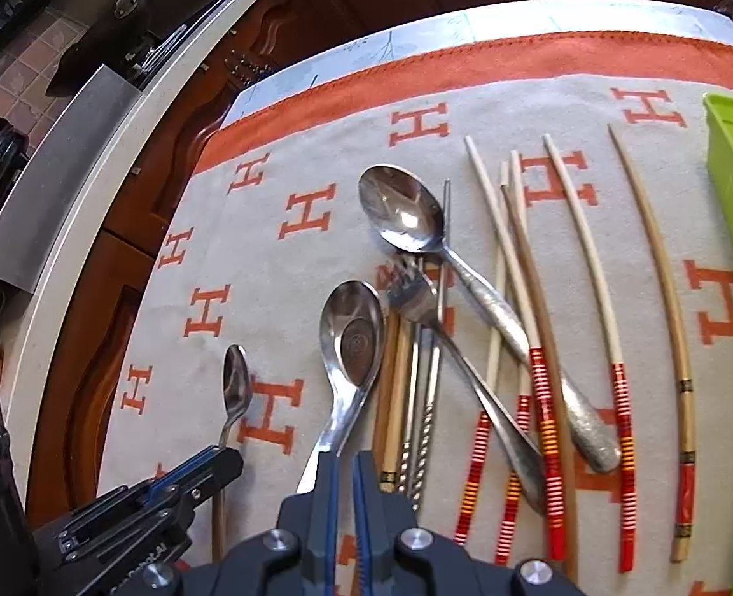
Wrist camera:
Q: Out of the fork at (x=411, y=292) and point (x=91, y=369), which is closer in?
A: fork at (x=411, y=292)
Q: Out of point (x=312, y=135) and the flat soup spoon at (x=351, y=337), which is closer in?
A: flat soup spoon at (x=351, y=337)
Q: Out of the large spoon at (x=408, y=209) and point (x=421, y=484), which is closer in?
A: point (x=421, y=484)
Q: Out of point (x=377, y=63) and point (x=139, y=202), which is closer in?
A: point (x=377, y=63)
Q: Out of point (x=169, y=476) and point (x=544, y=539), which is closer in?
A: point (x=544, y=539)
Q: Now find how far the fork at (x=411, y=292) is from the flat soup spoon at (x=351, y=337). Answer in millimeters. A rough figure will do. Digits only.
A: 43
